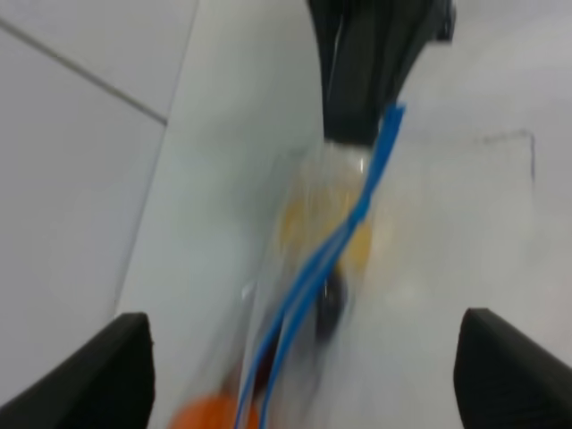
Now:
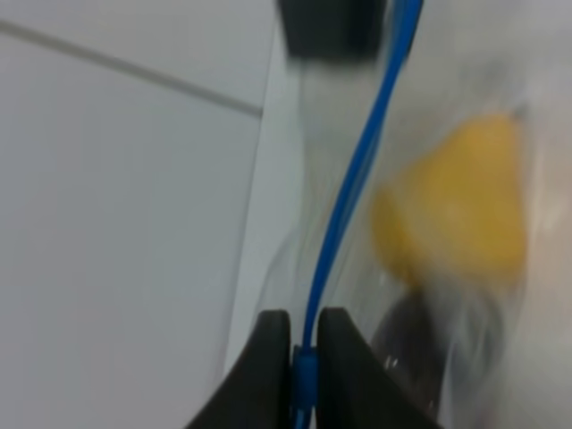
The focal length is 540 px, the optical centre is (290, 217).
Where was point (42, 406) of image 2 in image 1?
out of view
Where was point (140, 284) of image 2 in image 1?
[54, 233]
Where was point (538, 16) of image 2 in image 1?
[417, 90]
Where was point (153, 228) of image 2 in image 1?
[70, 184]
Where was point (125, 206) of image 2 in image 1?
[49, 161]
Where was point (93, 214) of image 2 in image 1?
[21, 164]
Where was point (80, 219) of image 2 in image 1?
[10, 166]
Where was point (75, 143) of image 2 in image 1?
[13, 95]
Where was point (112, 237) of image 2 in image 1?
[35, 187]
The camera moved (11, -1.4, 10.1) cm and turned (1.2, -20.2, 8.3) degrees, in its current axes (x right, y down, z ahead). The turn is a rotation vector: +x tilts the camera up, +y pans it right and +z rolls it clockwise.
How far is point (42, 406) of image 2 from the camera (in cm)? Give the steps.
Same point in image 1: out of view, so can't triangulate
Depth: about 44.4 cm
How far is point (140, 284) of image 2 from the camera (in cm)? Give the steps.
Same point in image 1: (54, 233)
Lens distortion: small
Without the rotation = (54, 233) rotated by (-1.2, 20.2, -8.3) degrees = (262, 261)
Disparity in x = 262 - 140 = 122 px
Pixels from centre = 262 - 290 = -28 px
Depth = (focal length * move right - pixels from centre * move ahead) / disparity = (540 * 11 - (-28) * 10.1) / 122 = (5940 - (-282.8)) / 122 = 6222.8 / 122 = 51.0 cm
